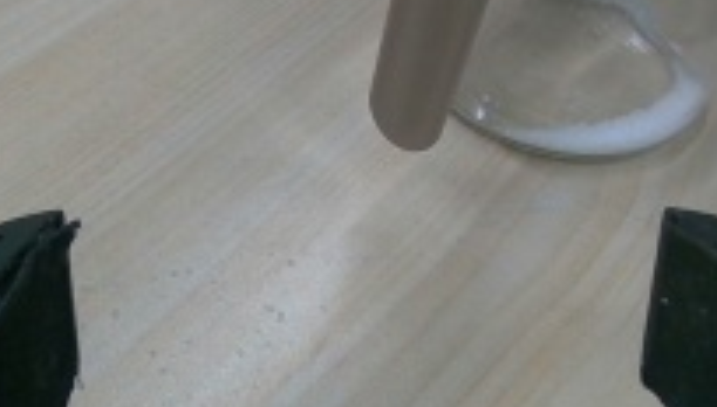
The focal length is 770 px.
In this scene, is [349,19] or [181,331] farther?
[349,19]

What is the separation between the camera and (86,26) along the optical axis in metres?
0.20

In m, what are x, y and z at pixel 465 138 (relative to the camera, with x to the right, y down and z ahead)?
(0.026, -0.016, 0.193)

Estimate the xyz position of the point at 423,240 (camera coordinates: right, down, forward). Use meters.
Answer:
(0.014, 0.008, 0.173)

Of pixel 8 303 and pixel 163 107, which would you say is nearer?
pixel 8 303

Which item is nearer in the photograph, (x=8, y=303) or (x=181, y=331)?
(x=8, y=303)

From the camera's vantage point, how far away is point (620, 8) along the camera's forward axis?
165 mm

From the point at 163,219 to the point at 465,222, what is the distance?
69 mm

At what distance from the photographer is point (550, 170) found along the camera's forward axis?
7.48 inches

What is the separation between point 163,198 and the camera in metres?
0.17

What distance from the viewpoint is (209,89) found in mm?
193

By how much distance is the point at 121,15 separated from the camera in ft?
0.68

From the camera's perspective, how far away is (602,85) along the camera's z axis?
0.20 metres

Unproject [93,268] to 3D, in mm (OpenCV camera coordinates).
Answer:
(-57, 14, 159)

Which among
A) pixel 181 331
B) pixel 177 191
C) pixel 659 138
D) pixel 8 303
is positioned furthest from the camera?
pixel 659 138

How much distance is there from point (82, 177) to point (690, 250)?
13.2cm

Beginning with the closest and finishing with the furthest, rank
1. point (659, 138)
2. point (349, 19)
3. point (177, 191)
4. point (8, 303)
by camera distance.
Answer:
point (8, 303), point (177, 191), point (659, 138), point (349, 19)

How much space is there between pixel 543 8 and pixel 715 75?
50 mm

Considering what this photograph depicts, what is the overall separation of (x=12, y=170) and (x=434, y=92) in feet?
0.33

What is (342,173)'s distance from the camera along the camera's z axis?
0.18 metres

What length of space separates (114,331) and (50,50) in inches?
3.37

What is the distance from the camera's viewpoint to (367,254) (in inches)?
6.66

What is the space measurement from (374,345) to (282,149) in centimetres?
5.5
